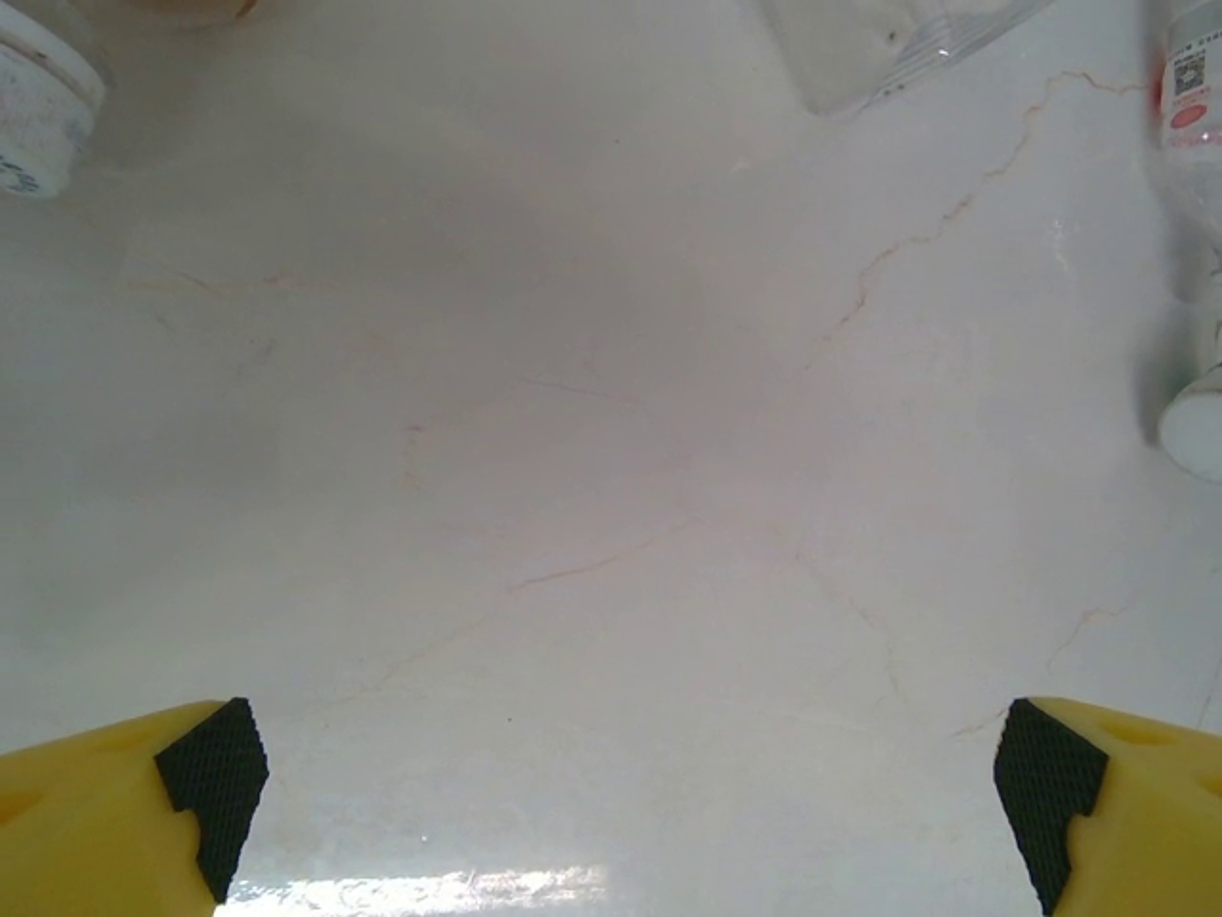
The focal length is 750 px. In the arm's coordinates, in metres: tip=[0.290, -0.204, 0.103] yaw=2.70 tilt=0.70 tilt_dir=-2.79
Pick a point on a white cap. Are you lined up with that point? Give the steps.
White cap: pixel (52, 90)
Where the gripper would land if lowered vertically: (428, 626)
Gap right in the picture ≈ -0.064 m
Gap up in the picture ≈ 0.087 m
Picture right, in the arm's axes = (cos(yaw), sin(yaw)) = (cos(2.70), sin(2.70)) = (-0.904, 0.427)
Picture up, in the arm's axes = (-sin(yaw), cos(yaw)) = (-0.427, -0.904)
Move = gap right · picture right + gap up · picture up = -0.064 · (-0.904, 0.427) + 0.087 · (-0.427, -0.904) = (0.021, -0.106) m
New position = tip + move = (0.290, -0.204) + (0.021, -0.106) = (0.311, -0.310) m
Distance to move = √(0.021² + (-0.106)²) = 0.108 m
Lined up (within 0.02 m)? 0.108 ≥ 0.02, so no
